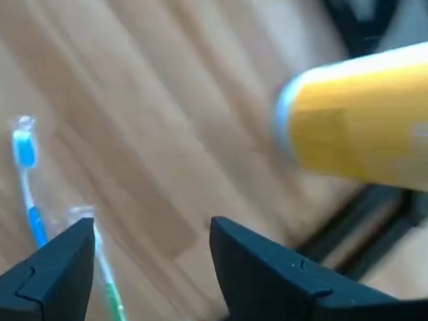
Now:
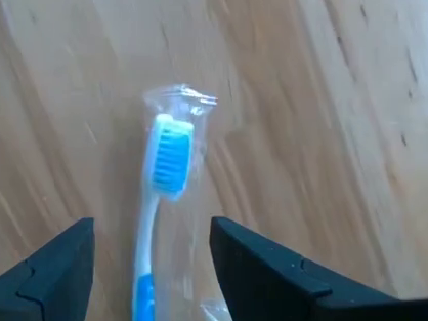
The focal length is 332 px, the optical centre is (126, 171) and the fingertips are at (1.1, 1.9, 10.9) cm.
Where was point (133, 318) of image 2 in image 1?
[29, 226]
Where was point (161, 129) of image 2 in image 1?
[17, 138]
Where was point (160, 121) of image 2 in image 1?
[15, 134]
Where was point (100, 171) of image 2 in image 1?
out of view
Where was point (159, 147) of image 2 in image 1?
[18, 146]
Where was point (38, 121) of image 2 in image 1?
out of view
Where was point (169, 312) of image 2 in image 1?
[50, 224]
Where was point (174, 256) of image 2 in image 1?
[44, 196]
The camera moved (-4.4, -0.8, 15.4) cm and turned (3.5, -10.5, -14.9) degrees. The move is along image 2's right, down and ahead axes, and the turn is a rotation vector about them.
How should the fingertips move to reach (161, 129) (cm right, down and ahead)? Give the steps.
In image 1: (17, 138)
Lens distortion: small
With the camera's turn undone = (17, 138) rotated by (-3.5, 10.5, 14.9) degrees = (90, 141)
Parallax in x = 90 - 161 = -71 px
Pixels from centre = 90 - 126 = -36 px
Depth = (focal length * move right - pixels from centre * move ahead) / parallax = (332 * (-4.4) - (-36) * 15.4) / (-71) = (-1460.8 - (-554.4)) / (-71) = -906.4 / (-71) = 12.8 cm
Right of the camera = (x - centre x) * depth / focal length = (161 - 126) * 12.8 / 332 = 1.3 cm
Down from the camera = (y - centre y) * depth / focal length = (129 - 171) * 12.8 / 332 = -1.6 cm
From the fingertips = (right, down, depth) - fingertips = (1.3, -1.6, 12.8) - (1.1, 1.9, 10.9) = (0.2, -3.5, 1.9) cm
Between the fingers? no
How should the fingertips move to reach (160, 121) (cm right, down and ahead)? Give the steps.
In image 1: (15, 134)
Lens distortion: small
With the camera's turn undone = (15, 134) rotated by (-3.5, 10.5, 14.9) degrees = (89, 137)
Parallax in x = 89 - 160 = -71 px
Pixels from centre = 89 - 126 = -37 px
Depth = (focal length * move right - pixels from centre * move ahead) / parallax = (332 * (-4.4) - (-37) * 15.4) / (-71) = (-1460.8 - (-569.8)) / (-71) = -891 / (-71) = 12.5 cm
Right of the camera = (x - centre x) * depth / focal length = (160 - 126) * 12.5 / 332 = 1.3 cm
Down from the camera = (y - centre y) * depth / focal length = (121 - 171) * 12.5 / 332 = -1.9 cm
From the fingertips = (right, down, depth) - fingertips = (1.3, -1.9, 12.5) - (1.1, 1.9, 10.9) = (0.2, -3.8, 1.6) cm
Between the fingers? no
